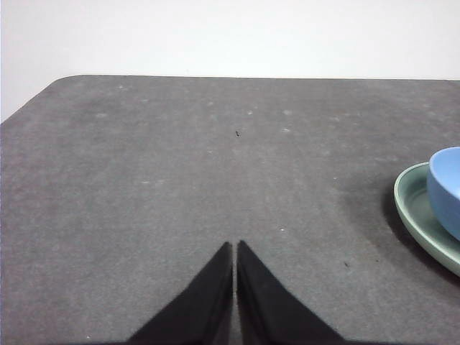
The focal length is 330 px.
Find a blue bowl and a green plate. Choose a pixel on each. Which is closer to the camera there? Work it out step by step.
Blue bowl: pixel (447, 188), depth: about 26.6 cm
Green plate: pixel (420, 216), depth: about 32.4 cm
Depths: 26.6 < 32.4
Closer to the camera: blue bowl
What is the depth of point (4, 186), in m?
0.344
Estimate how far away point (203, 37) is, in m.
0.648
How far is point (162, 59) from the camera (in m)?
0.666
